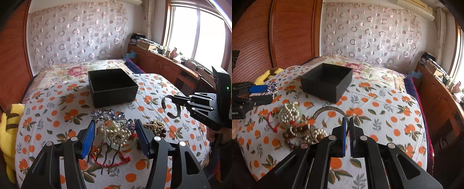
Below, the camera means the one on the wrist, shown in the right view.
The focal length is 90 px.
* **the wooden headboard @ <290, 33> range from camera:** 66.9 cm
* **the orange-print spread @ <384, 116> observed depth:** 22.5 cm
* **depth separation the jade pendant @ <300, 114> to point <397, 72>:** 100.2 cm
